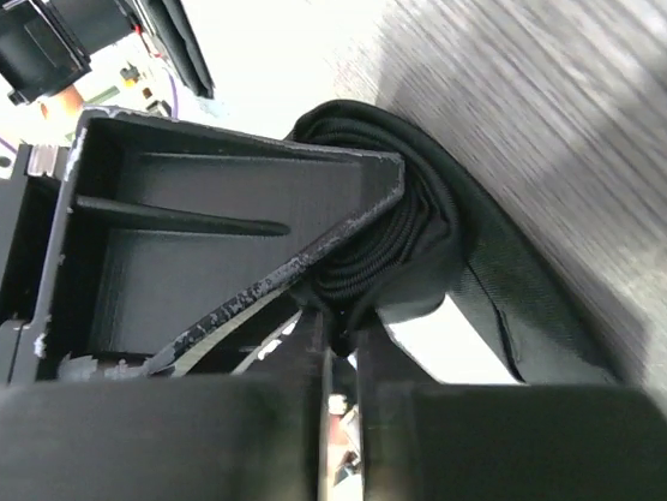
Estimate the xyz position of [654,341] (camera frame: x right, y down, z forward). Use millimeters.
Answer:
(64, 18, 90)

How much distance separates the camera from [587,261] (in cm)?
9.4

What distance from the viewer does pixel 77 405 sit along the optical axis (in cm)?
3.5

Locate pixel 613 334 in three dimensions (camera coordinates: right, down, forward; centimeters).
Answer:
(6.3, 1.9, 10.1)

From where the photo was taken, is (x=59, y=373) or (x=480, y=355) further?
(x=480, y=355)

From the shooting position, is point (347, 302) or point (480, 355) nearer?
point (347, 302)

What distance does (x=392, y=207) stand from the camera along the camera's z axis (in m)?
0.126

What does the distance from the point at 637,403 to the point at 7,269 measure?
125 mm

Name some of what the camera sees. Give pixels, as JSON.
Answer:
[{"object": "black tie", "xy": [384, 249]}]

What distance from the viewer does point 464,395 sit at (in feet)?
0.112

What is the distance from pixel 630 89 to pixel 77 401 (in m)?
0.074

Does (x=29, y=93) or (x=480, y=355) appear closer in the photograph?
(x=480, y=355)

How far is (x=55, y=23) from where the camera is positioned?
1.407ft

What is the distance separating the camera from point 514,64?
0.260 feet

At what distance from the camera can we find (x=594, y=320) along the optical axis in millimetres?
104

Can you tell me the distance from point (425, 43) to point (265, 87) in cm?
15.3

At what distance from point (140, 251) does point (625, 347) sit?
119 millimetres

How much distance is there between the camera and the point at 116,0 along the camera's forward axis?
437 mm
